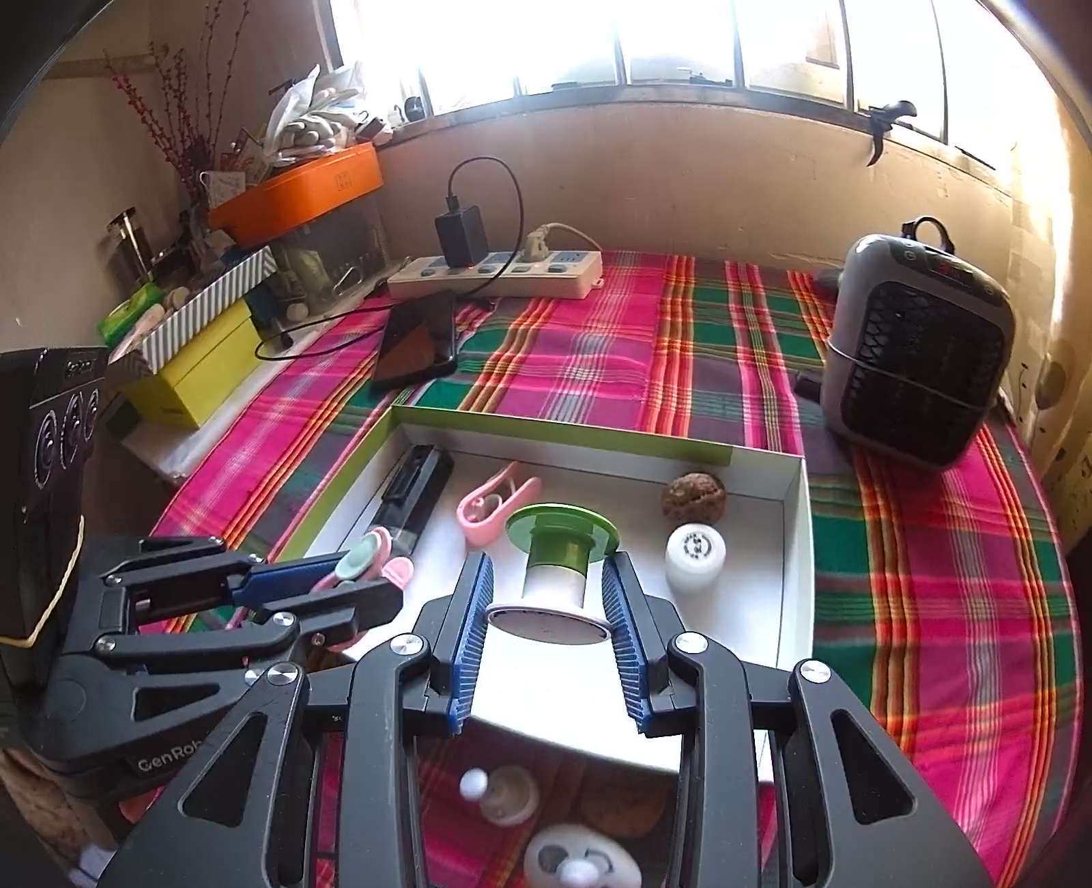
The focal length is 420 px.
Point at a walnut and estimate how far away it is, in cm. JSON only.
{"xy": [695, 497], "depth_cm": 18.2}
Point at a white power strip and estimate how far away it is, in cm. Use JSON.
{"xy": [566, 272], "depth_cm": 38.1}
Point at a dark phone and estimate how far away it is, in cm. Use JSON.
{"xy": [418, 334], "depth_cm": 36.7}
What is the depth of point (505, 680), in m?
0.162
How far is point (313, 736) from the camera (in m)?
0.060
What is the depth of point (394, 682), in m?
0.066
